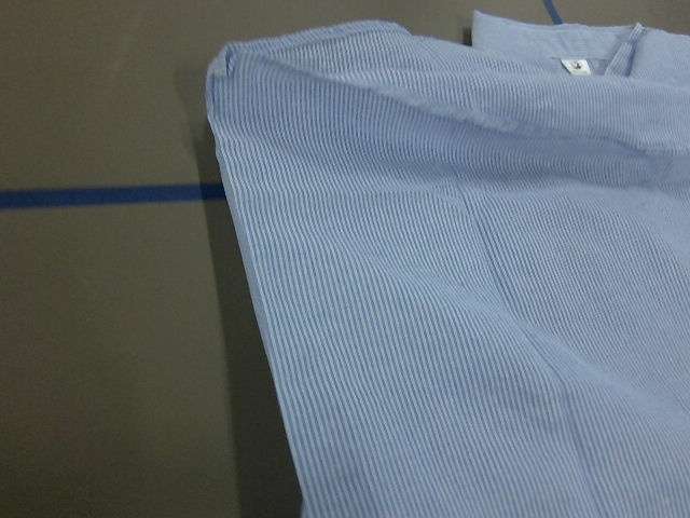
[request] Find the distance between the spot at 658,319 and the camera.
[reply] 29.5 cm.
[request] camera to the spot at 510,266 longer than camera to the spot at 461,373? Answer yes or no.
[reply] Yes.
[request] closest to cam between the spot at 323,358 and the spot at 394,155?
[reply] The spot at 323,358.
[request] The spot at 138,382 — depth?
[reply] 20.6 cm.
